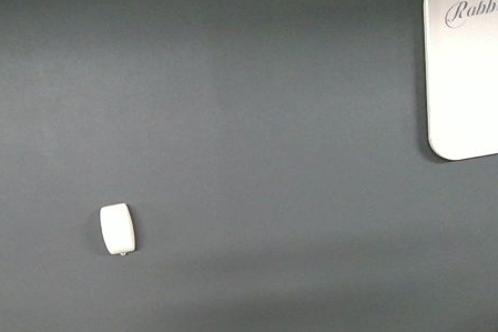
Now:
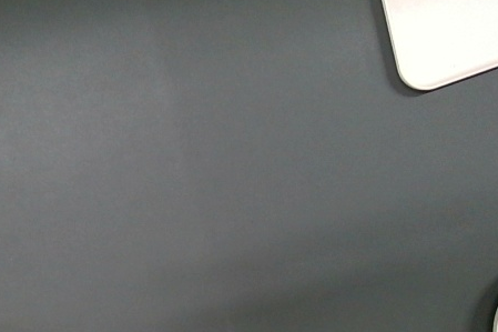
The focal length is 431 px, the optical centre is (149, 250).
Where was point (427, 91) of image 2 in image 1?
[451, 161]
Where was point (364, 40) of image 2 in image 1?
[402, 104]
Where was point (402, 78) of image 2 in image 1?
[430, 145]
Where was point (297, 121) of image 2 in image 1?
[328, 168]
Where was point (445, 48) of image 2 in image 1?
[474, 124]
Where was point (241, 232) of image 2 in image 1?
[258, 261]
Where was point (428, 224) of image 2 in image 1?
[429, 281]
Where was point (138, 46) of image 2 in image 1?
[194, 72]
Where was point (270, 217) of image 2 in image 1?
[287, 251]
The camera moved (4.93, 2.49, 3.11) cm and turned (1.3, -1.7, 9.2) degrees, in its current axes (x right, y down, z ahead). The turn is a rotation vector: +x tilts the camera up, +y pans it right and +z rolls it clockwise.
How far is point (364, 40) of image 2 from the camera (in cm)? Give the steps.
Same point in image 1: (402, 104)
Lens distortion: small
Without the rotation = (402, 104) rotated by (-1.3, 1.7, -9.2) degrees = (391, 73)
Parallax in y = 73 − 40 = 33 px
Pixels from centre = 73 − 250 = -177 px
Depth = (focal length × move down − pixels from centre × move ahead) / parallax = (431 × 2.49 − (-177) × 3.11) / 33 = (1073.19 − (-550.47)) / 33 = 1623.66 / 33 = 49.2 cm
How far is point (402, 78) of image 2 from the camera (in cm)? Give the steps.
Same point in image 1: (430, 145)
Lens distortion: small
Without the rotation = (430, 145) rotated by (-1.3, 1.7, -9.2) degrees = (427, 108)
Parallax in y = 108 − 78 = 30 px
Pixels from centre = 108 − 250 = -142 px
Depth = (focal length × move down − pixels from centre × move ahead) / parallax = (431 × 2.49 − (-142) × 3.11) / 30 = (1073.19 − (-441.62)) / 30 = 1514.81 / 30 = 50.5 cm
